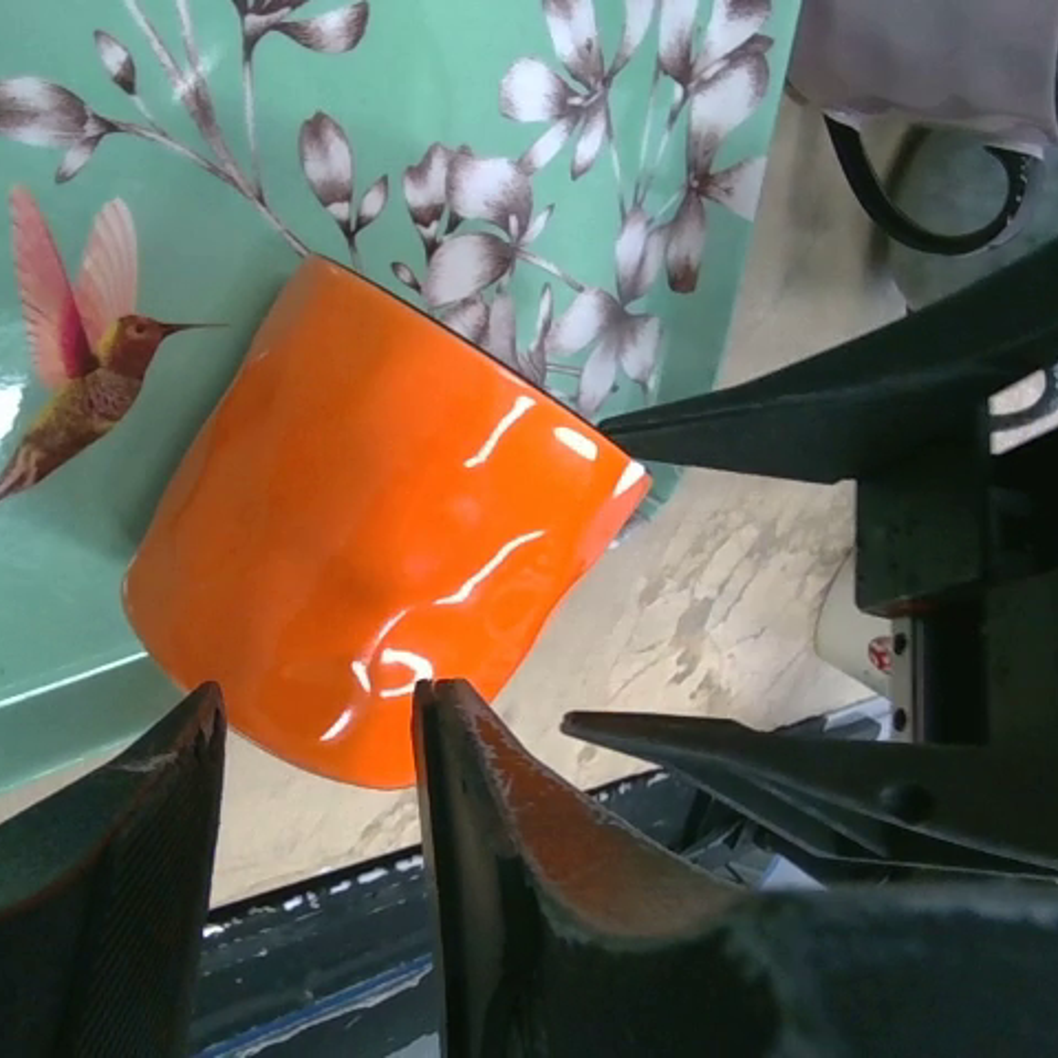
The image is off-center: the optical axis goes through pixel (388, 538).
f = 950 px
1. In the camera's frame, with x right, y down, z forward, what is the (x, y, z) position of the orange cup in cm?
0.2, -0.7, 16.9
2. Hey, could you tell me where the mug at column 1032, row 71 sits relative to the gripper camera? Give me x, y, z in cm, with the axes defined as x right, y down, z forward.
16.1, -11.6, 23.4
